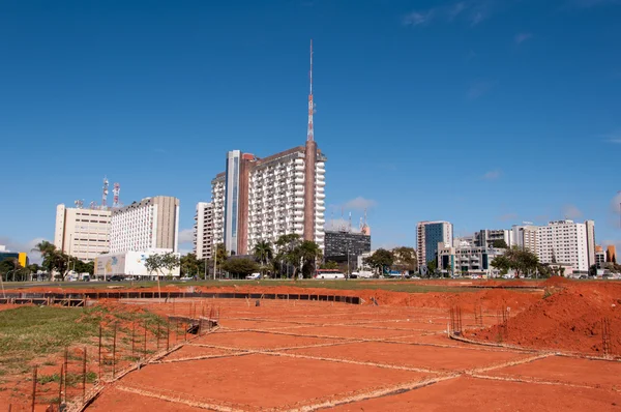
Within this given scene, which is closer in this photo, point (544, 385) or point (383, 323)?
point (544, 385)

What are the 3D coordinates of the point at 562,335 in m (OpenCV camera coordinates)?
(10.02, 5.16, 21.59)

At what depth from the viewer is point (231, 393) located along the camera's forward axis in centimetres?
1312

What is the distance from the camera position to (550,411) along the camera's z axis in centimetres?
1147

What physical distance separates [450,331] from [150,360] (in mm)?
15250

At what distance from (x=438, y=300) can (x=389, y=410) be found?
37.7 m

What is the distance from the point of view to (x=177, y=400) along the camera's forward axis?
484 inches

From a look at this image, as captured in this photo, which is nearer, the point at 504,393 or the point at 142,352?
the point at 504,393

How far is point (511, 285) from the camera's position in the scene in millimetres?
78312

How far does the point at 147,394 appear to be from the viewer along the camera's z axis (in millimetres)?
12766

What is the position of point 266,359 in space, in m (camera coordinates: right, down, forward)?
(-1.49, 5.20, 18.36)

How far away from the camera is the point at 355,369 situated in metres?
16.5

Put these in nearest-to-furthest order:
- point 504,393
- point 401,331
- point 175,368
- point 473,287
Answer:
point 504,393
point 175,368
point 401,331
point 473,287

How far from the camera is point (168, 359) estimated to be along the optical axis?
17.9 metres

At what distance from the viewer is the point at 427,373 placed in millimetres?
15602

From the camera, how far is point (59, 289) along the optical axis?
7019cm

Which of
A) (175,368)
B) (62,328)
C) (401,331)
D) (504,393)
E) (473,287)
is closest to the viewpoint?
(504,393)

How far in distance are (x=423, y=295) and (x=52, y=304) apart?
31.1 meters

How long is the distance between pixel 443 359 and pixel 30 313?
22808 mm

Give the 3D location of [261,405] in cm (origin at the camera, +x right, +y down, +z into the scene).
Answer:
(-109, 442, 1206)

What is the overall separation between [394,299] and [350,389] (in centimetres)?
3730

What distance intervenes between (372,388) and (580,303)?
14812 millimetres

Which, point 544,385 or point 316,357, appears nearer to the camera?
point 544,385
